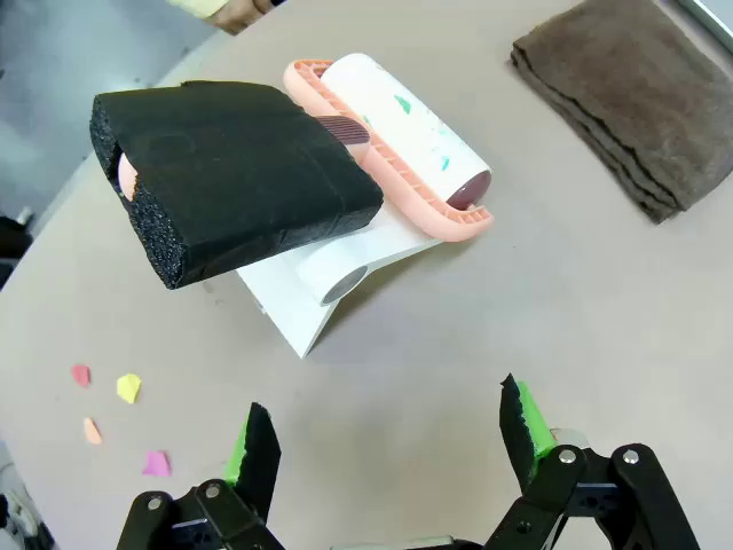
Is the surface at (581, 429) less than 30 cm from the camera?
yes
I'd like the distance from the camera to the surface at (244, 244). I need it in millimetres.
111 mm
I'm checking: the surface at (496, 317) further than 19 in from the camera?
no
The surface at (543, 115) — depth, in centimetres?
24.2 cm
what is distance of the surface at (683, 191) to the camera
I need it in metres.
0.213 m
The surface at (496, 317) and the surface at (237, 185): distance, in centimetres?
16.9 cm
